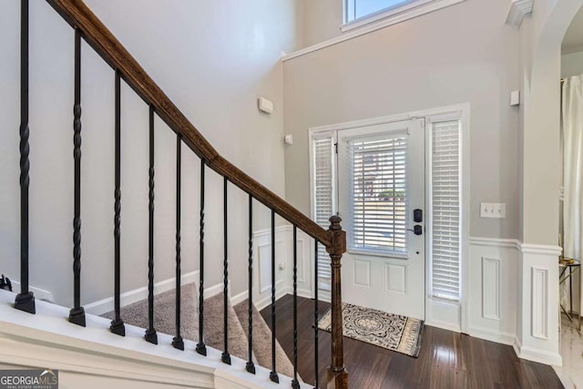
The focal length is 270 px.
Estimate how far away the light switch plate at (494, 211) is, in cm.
236.1
